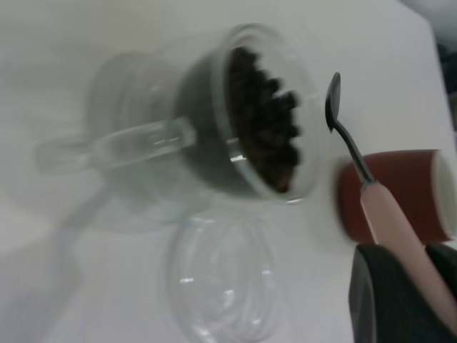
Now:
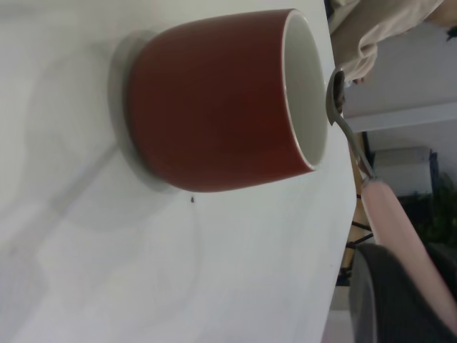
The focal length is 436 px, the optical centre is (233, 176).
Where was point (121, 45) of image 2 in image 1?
[338, 164]
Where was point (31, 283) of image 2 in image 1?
[298, 267]
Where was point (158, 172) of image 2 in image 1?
[352, 234]
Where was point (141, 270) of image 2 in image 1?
[337, 290]
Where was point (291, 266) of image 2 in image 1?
out of view
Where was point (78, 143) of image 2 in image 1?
[318, 208]
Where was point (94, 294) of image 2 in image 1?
[318, 289]
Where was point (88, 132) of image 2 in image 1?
[322, 204]
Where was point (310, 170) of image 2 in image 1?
[449, 240]
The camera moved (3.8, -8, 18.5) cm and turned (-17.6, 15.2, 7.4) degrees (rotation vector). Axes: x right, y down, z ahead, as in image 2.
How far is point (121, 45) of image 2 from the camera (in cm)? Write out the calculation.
Same point in image 1: (338, 164)
Lens distortion: small
With the camera's turn undone = (338, 164) rotated by (17.6, -15.2, -7.4) degrees = (211, 20)
Shift in x = 211 - 121 = 90 px
Pixels from centre = 211 - 233 = -22 px
Depth = (focal length * move right - pixels from centre * move ahead) / shift = (436 * 3.8 - (-22) * 18.5) / 90 = (1656.8 - (-407)) / 90 = 2063.8 / 90 = 22.9 cm
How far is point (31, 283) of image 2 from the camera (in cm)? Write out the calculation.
Same point in image 1: (298, 267)
Lens distortion: small
With the camera's turn undone = (298, 267) rotated by (17.6, -15.2, -7.4) degrees = (183, 130)
Shift in y = 130 - 283 = -153 px
Pixels from centre = 130 - 176 = -46 px
Depth = (focal length * move down - pixels from centre * move ahead) / shift = (436 * (-8) - (-46) * 18.5) / (-153) = (-3488 - (-851)) / (-153) = -2637 / (-153) = 17.2 cm
